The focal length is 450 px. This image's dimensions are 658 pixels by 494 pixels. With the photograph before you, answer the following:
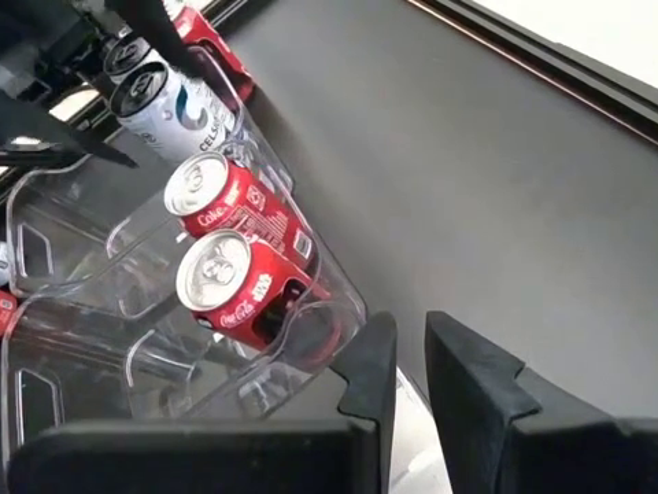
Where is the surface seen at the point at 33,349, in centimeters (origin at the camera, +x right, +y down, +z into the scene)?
(-23.5, 8.2, 37.5)

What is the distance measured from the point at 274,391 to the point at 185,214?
0.156 meters

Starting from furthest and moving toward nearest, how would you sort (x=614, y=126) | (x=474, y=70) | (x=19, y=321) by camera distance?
(x=474, y=70), (x=19, y=321), (x=614, y=126)

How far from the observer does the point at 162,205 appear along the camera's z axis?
1.767 ft

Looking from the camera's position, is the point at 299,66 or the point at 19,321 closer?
the point at 19,321

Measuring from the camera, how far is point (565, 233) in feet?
1.037

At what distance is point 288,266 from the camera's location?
0.954 ft

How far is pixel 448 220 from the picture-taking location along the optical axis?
1.196 feet

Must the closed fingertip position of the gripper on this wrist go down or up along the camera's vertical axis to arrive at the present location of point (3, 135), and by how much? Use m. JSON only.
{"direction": "up", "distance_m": 0.078}

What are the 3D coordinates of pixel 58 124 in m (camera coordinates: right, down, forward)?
(-0.153, -0.070, 0.265)

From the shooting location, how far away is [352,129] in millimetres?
462

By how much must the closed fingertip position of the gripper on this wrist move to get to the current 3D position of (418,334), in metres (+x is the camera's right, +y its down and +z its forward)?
(0.048, 0.047, 0.224)

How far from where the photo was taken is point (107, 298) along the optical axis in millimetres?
447

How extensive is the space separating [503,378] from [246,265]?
21.0 cm

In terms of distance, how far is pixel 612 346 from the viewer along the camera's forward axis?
0.270m

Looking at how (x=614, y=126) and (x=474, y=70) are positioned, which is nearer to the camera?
(x=614, y=126)

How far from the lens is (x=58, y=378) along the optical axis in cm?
37.9

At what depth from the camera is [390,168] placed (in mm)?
417

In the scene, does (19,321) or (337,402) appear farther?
(19,321)

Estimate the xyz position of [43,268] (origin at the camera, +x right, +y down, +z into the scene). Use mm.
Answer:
(-270, 20, 444)

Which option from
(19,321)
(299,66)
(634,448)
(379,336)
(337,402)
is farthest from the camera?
(299,66)

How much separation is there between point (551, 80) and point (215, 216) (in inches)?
12.23

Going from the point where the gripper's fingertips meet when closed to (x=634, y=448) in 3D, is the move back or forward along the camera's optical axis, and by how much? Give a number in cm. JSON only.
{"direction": "back", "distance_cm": 7.4}

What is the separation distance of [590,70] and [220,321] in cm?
34.9

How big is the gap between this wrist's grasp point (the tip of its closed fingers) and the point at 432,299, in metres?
0.241

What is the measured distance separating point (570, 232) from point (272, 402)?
265 mm

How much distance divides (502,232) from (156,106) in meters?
0.277
